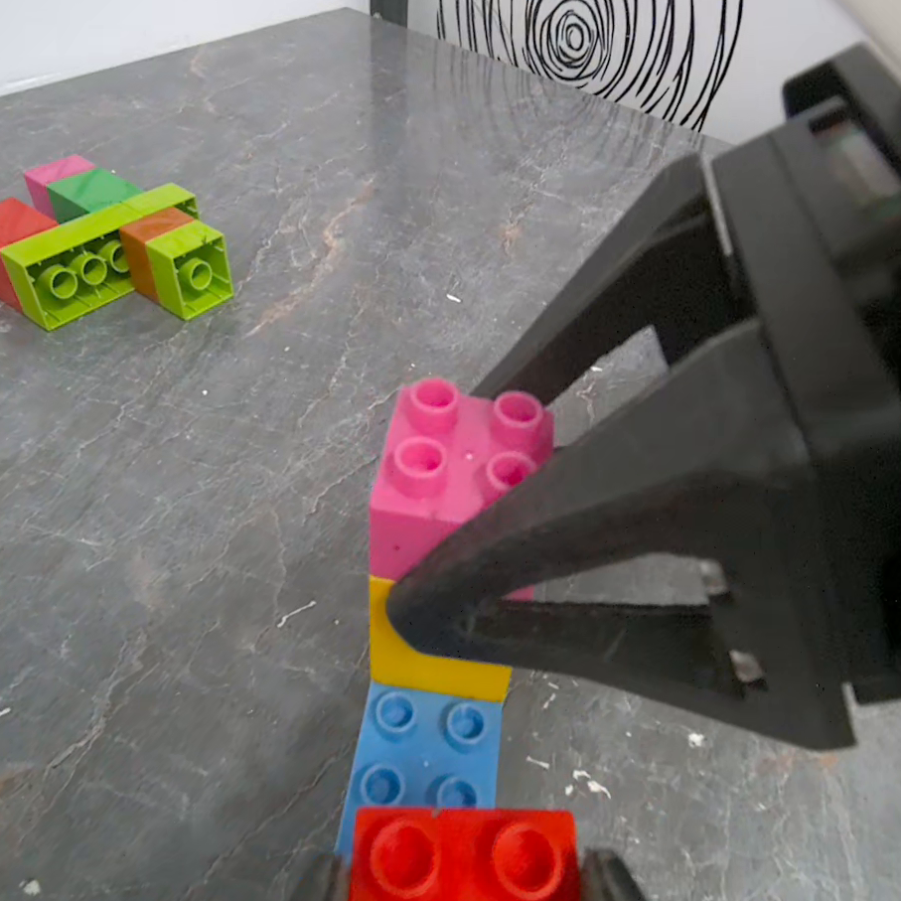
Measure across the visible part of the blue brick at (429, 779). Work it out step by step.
Real size ≈ 2.9 cm
Edge pixels: (353, 764), (496, 793)
Apparent size = √((496 − 353)² + (793 − 764)²) = 146 px
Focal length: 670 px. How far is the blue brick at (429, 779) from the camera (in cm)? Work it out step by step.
Distance from the camera = focal length × real size / apparent size = 670 × 2.9 / 146 = 13.3 cm
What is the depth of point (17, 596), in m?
0.229
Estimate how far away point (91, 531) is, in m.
0.249
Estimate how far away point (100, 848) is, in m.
0.184
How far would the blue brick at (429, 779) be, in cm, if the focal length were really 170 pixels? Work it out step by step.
Distance from the camera = focal length × real size / apparent size = 170 × 2.9 / 146 = 3.4 cm
